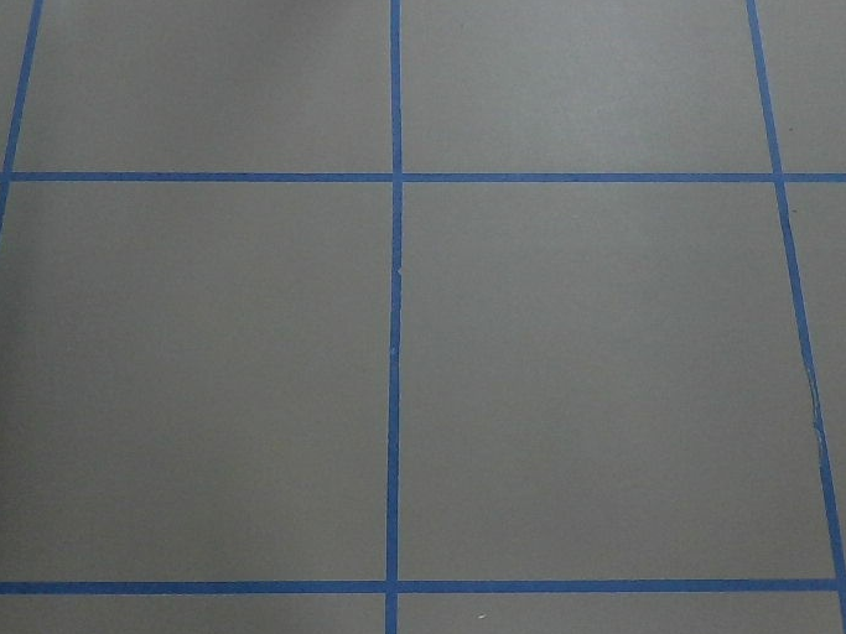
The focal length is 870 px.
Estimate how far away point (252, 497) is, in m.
0.786
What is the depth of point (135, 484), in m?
0.789
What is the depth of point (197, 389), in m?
0.821
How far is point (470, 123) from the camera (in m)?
0.930
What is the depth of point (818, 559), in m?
0.770
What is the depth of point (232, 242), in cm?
87.6
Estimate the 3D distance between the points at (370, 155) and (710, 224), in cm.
35.7
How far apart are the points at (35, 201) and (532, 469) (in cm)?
56.7
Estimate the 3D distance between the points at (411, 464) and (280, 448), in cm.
12.2
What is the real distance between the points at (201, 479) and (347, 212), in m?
0.299
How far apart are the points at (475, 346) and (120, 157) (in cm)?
41.7
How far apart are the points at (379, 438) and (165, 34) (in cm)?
51.4
